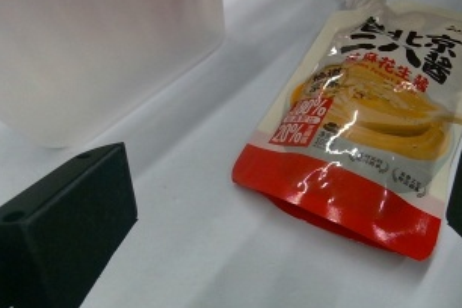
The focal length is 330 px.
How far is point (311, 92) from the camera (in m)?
0.165
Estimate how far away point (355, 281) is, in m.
0.133
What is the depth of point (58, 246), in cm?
6.1
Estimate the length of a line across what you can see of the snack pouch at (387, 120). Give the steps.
Physical size ~ 8.9 cm
Edges: (286, 87), (456, 143)
Size in pixels = sqrt((456 - 286)**2 + (143 - 87)**2) = 179 px
